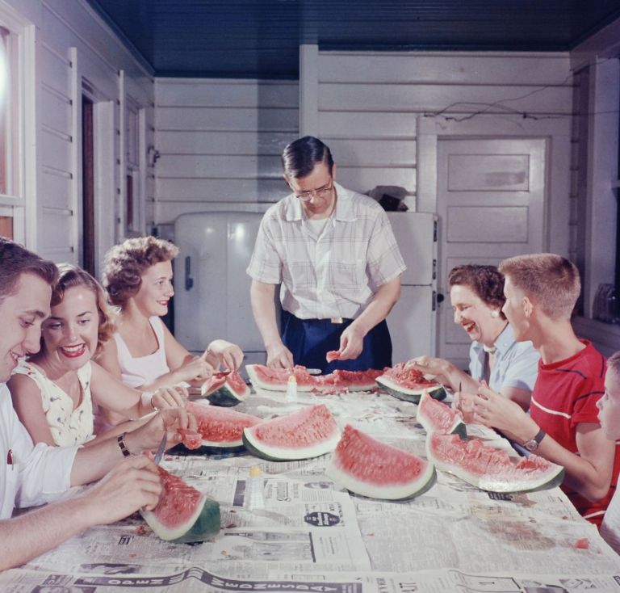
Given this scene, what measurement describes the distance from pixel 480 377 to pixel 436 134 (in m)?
3.50

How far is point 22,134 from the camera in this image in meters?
4.14

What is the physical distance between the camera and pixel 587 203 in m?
6.57

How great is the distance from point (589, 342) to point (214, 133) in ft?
19.3

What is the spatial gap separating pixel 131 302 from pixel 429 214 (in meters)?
3.32

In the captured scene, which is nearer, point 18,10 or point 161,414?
point 161,414

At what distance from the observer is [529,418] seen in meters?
2.38

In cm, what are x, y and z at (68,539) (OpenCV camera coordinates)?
(-58, 58, 168)

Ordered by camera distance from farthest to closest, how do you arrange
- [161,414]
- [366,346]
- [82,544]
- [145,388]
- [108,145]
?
[108,145] > [366,346] > [145,388] > [161,414] > [82,544]

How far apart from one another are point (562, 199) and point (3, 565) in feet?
21.1

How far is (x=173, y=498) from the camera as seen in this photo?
1.77 meters

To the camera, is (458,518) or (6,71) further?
(6,71)

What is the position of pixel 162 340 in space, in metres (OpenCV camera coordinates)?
(-0.83, 0.25, 3.94)

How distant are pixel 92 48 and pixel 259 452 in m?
4.35

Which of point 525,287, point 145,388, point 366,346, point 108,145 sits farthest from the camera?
point 108,145

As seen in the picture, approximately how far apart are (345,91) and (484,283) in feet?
12.8

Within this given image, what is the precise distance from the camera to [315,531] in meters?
1.77

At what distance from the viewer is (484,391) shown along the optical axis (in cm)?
240

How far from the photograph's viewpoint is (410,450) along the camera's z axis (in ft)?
8.18

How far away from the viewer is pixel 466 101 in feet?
22.4

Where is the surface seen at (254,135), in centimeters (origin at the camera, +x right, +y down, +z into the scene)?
(-63, -183, 792)

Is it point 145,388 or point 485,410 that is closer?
point 485,410

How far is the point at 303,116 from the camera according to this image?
6781mm
